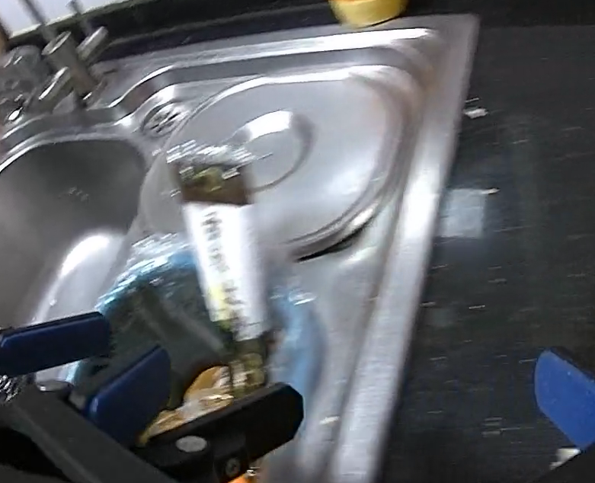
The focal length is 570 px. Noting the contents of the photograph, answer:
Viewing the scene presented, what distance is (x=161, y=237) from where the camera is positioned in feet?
1.267

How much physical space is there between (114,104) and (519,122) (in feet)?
1.220

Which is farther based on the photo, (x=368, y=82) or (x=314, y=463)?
(x=368, y=82)

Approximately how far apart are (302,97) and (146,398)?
1.116 feet

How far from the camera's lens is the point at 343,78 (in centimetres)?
41.7

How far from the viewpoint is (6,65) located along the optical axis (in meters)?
0.498

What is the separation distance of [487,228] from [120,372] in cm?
22.5

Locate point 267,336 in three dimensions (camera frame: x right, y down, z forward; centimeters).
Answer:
(-1.7, 5.2, 31.2)

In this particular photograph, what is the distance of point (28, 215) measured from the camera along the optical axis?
61.5cm

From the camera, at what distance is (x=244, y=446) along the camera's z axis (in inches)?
5.72

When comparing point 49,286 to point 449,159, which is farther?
point 49,286

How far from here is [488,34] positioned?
0.375 meters

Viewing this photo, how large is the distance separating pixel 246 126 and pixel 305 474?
27.0 cm

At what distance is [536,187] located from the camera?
11.34 inches

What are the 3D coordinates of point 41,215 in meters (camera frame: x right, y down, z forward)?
(-0.304, -0.027, 0.624)

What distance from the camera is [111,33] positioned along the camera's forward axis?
0.597m

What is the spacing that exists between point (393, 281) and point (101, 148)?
365 mm

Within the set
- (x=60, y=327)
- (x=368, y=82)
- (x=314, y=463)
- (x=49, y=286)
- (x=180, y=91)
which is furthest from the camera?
(x=49, y=286)

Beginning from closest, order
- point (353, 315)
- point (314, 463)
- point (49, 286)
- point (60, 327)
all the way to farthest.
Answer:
point (60, 327) < point (314, 463) < point (353, 315) < point (49, 286)

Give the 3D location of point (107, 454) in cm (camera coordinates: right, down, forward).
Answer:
(-2.6, 2.9, 7.1)

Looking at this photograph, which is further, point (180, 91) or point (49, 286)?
point (49, 286)

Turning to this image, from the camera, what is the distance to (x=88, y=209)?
634mm

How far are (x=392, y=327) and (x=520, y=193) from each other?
103 mm
